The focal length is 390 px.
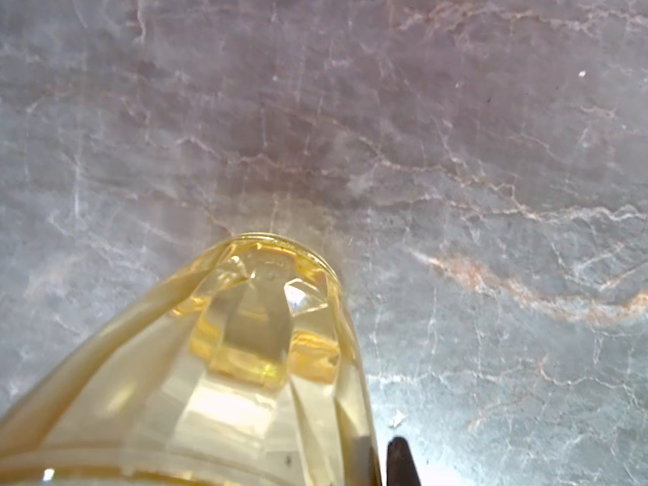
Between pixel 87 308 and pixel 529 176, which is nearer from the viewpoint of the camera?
pixel 529 176

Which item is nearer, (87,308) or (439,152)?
(439,152)

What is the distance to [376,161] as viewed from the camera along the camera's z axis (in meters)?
0.152

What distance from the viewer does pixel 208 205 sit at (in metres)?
0.160

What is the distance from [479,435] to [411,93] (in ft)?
0.447

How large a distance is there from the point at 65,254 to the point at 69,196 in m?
0.022

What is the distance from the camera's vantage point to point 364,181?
153 mm

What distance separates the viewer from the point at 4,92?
0.161 meters

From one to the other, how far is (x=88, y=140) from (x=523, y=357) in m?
0.190

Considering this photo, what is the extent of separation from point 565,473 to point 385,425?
83 millimetres

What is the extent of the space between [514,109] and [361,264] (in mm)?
83

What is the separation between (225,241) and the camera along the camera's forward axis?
16.1cm

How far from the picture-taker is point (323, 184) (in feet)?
0.507

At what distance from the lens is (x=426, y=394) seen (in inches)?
6.37

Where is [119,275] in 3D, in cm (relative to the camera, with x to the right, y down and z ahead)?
(-7.9, 1.2, 16.7)

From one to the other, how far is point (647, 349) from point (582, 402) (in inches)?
1.37

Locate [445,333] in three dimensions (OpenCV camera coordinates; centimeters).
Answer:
(5.1, 3.5, 15.8)

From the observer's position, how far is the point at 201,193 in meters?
0.160

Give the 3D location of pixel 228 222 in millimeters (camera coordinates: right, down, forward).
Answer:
(-36, -8, 160)

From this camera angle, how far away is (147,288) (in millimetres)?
166
